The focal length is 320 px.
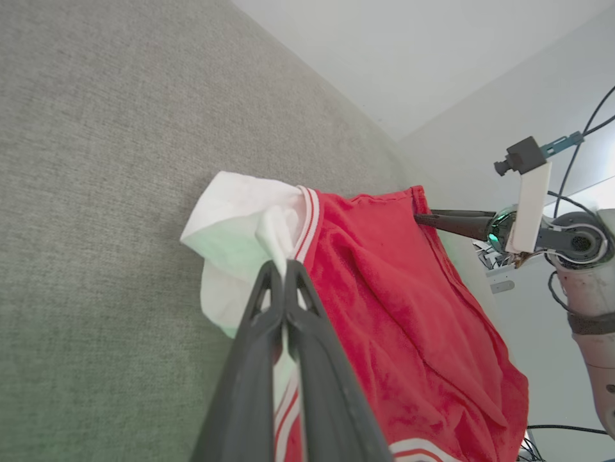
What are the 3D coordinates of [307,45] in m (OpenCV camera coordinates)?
(0.000, -0.316, 0.535)

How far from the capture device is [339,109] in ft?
1.16

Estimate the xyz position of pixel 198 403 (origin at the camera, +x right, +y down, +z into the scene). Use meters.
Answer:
(-0.047, 0.075, 0.136)

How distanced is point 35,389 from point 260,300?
8.4 centimetres

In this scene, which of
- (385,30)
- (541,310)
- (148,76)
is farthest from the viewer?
(541,310)

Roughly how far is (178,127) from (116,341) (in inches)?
4.55

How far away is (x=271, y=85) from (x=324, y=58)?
357mm

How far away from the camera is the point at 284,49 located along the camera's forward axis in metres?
0.32

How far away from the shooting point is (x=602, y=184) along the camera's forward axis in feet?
3.83

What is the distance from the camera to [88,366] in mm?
110

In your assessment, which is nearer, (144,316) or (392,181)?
(144,316)

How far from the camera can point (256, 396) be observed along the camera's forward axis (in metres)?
0.06

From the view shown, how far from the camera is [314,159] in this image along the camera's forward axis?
26.6 centimetres

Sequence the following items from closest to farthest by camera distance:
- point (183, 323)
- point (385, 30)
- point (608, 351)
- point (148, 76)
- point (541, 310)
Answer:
point (183, 323) → point (148, 76) → point (608, 351) → point (385, 30) → point (541, 310)

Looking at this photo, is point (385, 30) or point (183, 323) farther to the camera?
point (385, 30)

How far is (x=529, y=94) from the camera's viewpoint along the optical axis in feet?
2.67

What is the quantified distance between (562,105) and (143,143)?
1093 millimetres

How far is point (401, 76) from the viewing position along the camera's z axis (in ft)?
2.10

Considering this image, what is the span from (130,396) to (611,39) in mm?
1058

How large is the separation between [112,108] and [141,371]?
123 mm

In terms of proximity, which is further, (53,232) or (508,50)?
(508,50)

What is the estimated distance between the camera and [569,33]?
0.64 metres

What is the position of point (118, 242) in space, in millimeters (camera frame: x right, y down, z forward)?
(-80, 5, 129)
